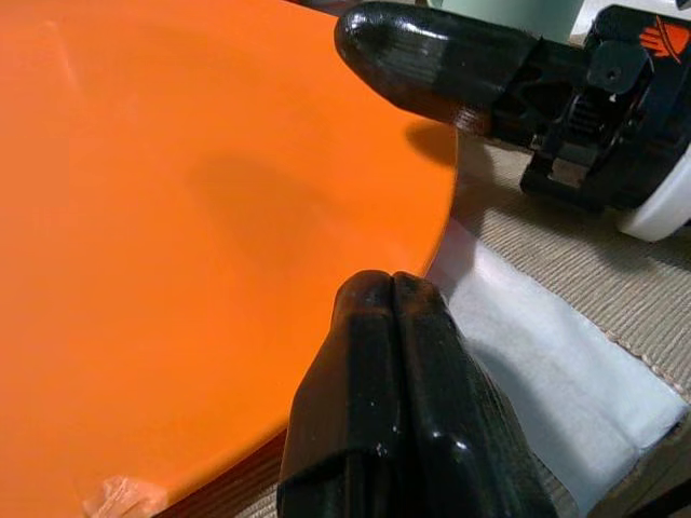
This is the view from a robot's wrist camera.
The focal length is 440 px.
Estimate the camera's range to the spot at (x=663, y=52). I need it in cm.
11.6 centimetres.
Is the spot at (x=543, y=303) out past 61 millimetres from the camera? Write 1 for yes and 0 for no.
1
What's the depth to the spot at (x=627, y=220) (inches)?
5.4 inches.
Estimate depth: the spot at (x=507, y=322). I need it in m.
0.118 metres.
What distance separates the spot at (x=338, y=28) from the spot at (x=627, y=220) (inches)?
4.3 inches.
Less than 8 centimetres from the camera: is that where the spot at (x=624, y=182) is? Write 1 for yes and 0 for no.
0
